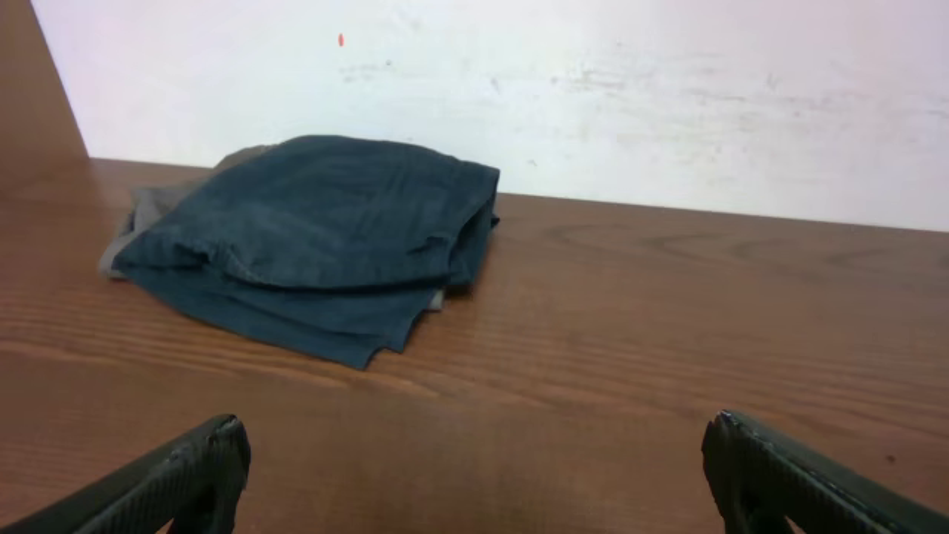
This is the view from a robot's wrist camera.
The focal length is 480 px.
how far forward along the approach axis is the cloth at (304, 254) relative to the finger tips
Report lengths in inches. 10.1 inches along the approach axis.
L/R offset to the cloth at (304, 254) from the tips, in inches? I'd say 5.1 inches to the left.
